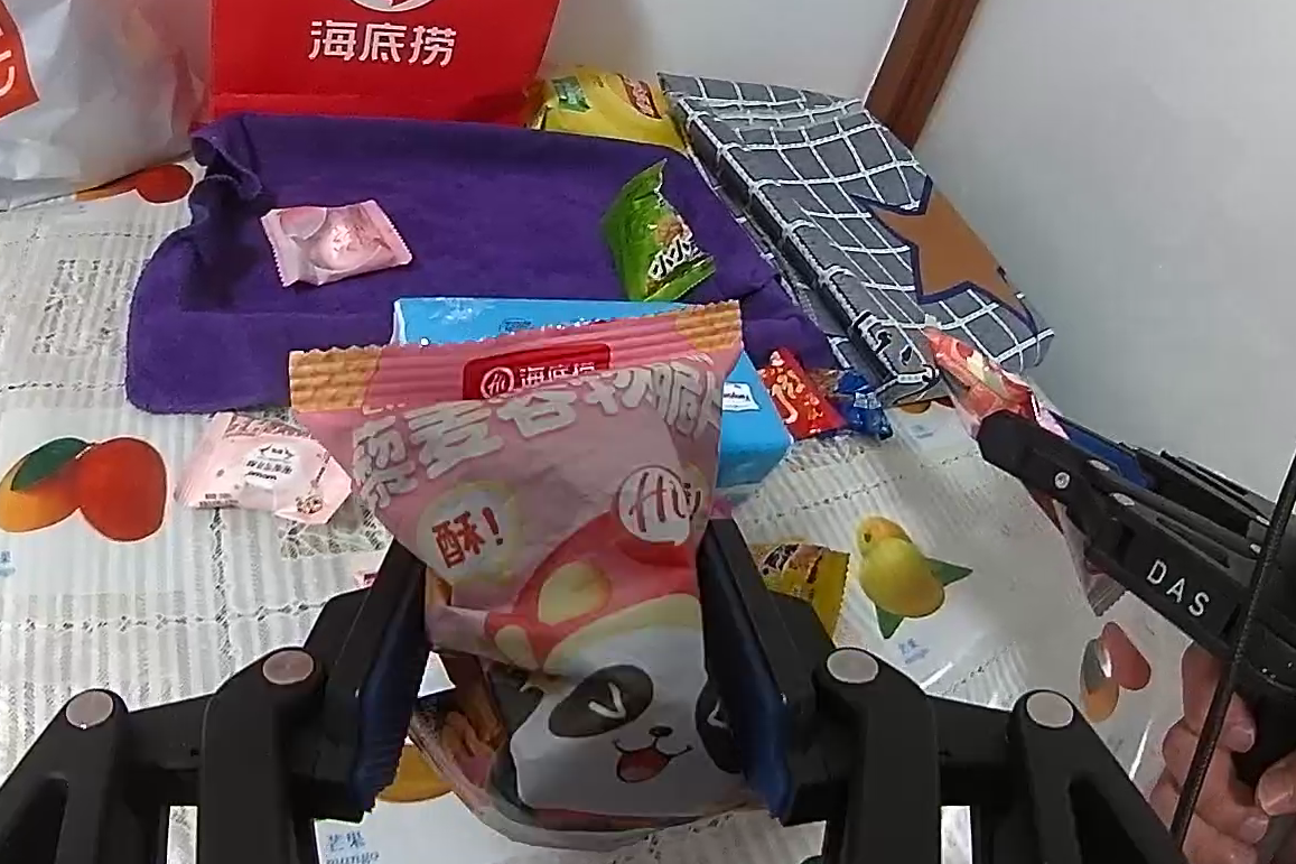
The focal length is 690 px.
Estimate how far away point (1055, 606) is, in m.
0.309
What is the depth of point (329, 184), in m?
0.423
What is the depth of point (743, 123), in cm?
55.8
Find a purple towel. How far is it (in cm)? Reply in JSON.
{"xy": [468, 222], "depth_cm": 42.6}
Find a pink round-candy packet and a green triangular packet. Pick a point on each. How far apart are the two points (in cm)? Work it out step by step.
Pink round-candy packet: pixel (336, 244), depth ≈ 35.0 cm
Green triangular packet: pixel (655, 244), depth ≈ 39.3 cm
Gap in the image plane ≈ 17.4 cm
Depth gap = 39.3 − 35.0 = 4.3 cm
Straight-line distance = √(gap in the image plane² + depth gap²) = √(17.4² + 4.3²) = 17.9 cm
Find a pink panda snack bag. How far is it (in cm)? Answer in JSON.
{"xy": [547, 491], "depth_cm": 9.6}
